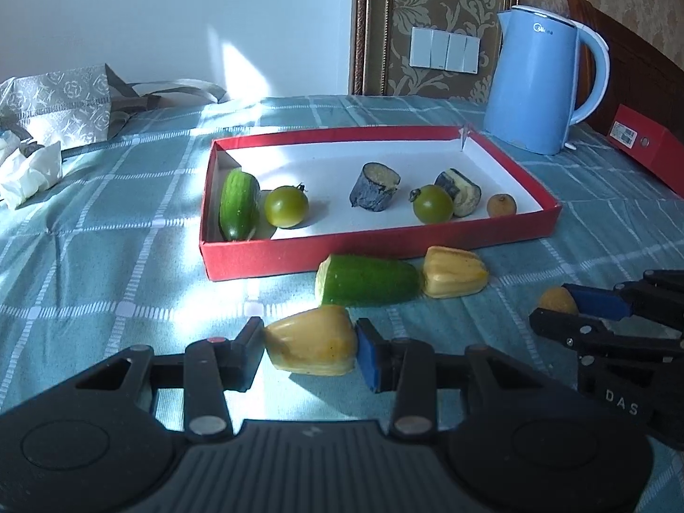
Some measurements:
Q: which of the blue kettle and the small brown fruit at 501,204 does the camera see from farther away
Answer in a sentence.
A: That would be the blue kettle.
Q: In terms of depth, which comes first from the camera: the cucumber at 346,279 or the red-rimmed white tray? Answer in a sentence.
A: That's the cucumber.
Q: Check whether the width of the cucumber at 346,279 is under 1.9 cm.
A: No
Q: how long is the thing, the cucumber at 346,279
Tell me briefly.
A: About 6.8 cm.
